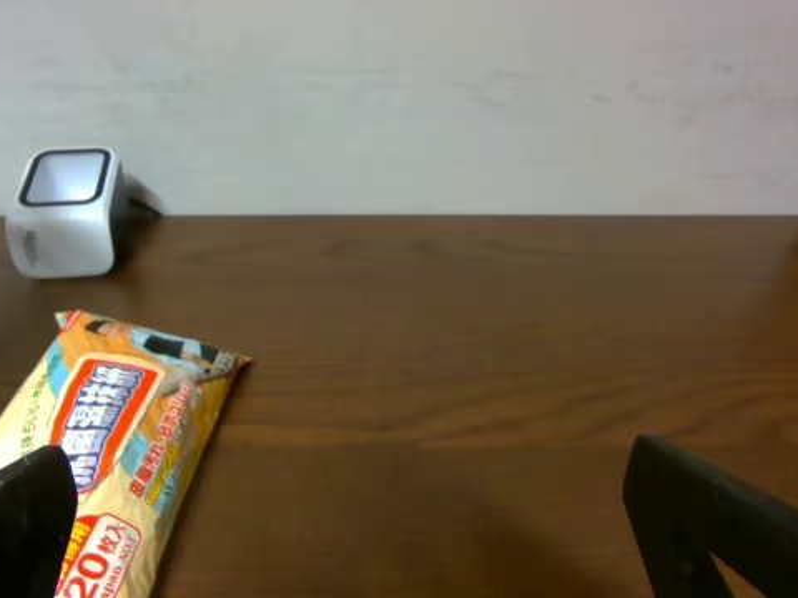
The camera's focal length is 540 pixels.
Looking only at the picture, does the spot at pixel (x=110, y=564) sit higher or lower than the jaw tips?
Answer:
lower
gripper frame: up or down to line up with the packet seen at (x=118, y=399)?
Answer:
down
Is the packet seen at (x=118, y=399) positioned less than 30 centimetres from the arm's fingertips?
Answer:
yes
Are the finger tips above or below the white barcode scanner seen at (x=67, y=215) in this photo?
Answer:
below
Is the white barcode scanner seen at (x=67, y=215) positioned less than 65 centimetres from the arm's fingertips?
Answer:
yes
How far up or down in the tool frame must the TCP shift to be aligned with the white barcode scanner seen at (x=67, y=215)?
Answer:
5.6 centimetres down
